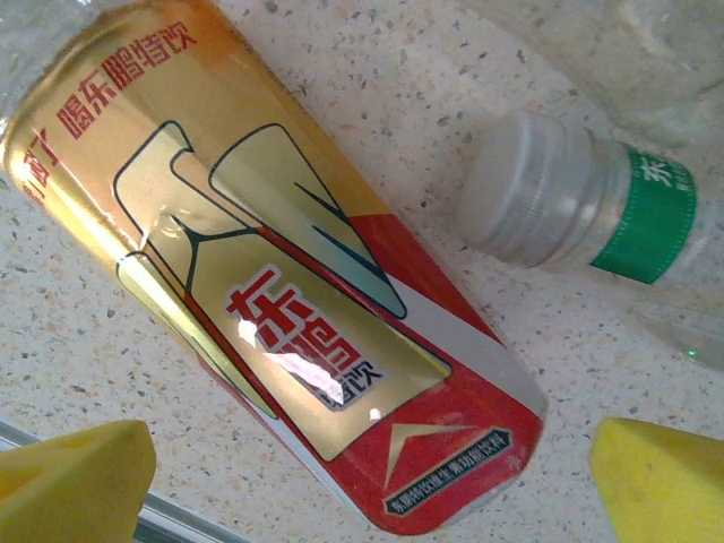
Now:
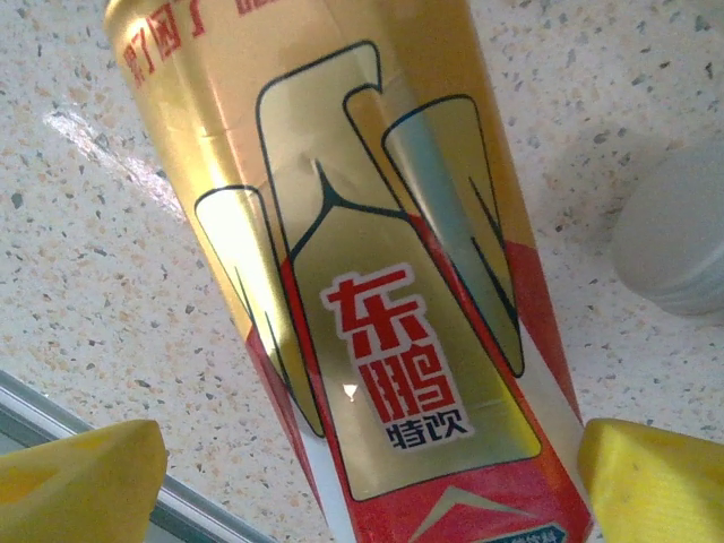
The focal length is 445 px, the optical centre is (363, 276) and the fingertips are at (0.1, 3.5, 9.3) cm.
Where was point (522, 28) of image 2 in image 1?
[357, 36]
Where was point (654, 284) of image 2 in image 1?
[476, 237]
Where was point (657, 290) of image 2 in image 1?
[478, 242]
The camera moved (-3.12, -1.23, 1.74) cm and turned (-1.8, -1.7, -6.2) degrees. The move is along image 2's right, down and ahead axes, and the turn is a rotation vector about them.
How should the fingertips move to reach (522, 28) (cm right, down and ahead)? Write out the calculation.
Match in image 1: (357, 36)
Lens distortion: small
With the camera's turn undone = (357, 36) rotated by (1.8, 1.7, 6.2) degrees = (397, 19)
Disparity in x = 397 - 522 = -125 px
Pixels from centre = 397 - 363 = 34 px
Depth = (focal length * move right - pixels from centre * move ahead) / disparity = (445 * (-3.12) - 34 * 1.74) / (-125) = (-1388.4 - 59.16) / (-125) = -1447.56 / (-125) = 11.6 cm
Right of the camera = (x - centre x) * depth / focal length = (522 - 363) * 11.6 / 445 = 4.1 cm
Down from the camera = (y - centre y) * depth / focal length = (28 - 276) * 11.6 / 445 = -6.5 cm
From the fingertips = (right, down, depth) - fingertips = (4.1, -6.5, 11.6) - (0.1, 3.5, 9.3) = (4.0, -10.0, 2.3) cm
Between the fingers? no
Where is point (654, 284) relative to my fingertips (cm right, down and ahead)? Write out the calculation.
Match in image 1: (476, 237)
Lens distortion: small
With the camera's turn undone = (476, 237) rotated by (1.8, 1.7, 6.2) degrees = (495, 236)
Disparity in x = 495 - 654 = -159 px
Pixels from centre = 495 - 363 = 132 px
Depth = (focal length * move right - pixels from centre * move ahead) / disparity = (445 * (-3.12) - 132 * 1.74) / (-159) = (-1388.4 - 229.68) / (-159) = -1618.08 / (-159) = 10.2 cm
Right of the camera = (x - centre x) * depth / focal length = (654 - 363) * 10.2 / 445 = 6.7 cm
Down from the camera = (y - centre y) * depth / focal length = (284 - 276) * 10.2 / 445 = 0.2 cm
From the fingertips = (right, down, depth) - fingertips = (6.7, 0.2, 10.2) - (0.1, 3.5, 9.3) = (6.6, -3.3, 0.9) cm
Between the fingers? no
